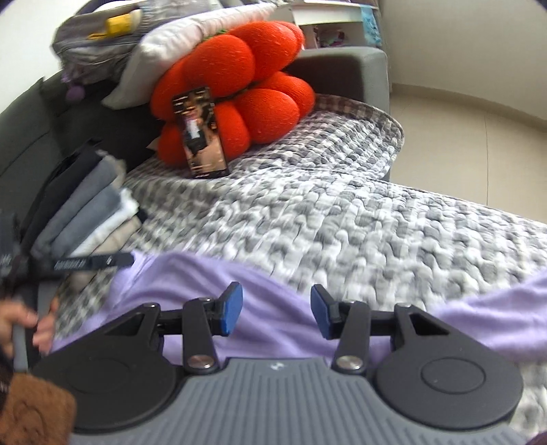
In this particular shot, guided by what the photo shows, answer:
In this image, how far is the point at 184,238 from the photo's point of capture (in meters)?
0.295

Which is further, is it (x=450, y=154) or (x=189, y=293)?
(x=450, y=154)

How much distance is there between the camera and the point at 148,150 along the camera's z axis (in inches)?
21.67

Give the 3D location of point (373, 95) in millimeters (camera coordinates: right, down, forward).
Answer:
(210, -282, 462)

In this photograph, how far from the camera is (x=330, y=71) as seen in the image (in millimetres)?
453

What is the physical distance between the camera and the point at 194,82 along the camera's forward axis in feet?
1.127

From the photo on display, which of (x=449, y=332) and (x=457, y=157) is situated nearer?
(x=449, y=332)

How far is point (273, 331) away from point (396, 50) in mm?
1890

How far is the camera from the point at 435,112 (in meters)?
1.212

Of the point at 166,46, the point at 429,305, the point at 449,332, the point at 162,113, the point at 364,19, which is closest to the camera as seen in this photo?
the point at 449,332

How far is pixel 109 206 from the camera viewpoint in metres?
0.307

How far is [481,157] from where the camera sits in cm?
82.6

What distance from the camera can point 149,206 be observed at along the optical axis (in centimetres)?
38.0

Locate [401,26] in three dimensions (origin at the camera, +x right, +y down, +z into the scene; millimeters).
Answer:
(835, -1329, 1133)

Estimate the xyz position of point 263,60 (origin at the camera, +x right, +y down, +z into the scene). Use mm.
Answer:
(-19, -278, 358)

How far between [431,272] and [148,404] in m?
0.204

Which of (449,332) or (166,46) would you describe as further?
(166,46)

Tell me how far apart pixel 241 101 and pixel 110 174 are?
250 millimetres

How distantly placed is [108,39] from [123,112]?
0.687ft

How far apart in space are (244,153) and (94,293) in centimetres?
33.3

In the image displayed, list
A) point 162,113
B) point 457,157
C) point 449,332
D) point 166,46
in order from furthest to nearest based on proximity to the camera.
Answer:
point 457,157 → point 162,113 → point 166,46 → point 449,332

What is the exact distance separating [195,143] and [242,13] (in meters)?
0.317

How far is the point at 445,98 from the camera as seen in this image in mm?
1293
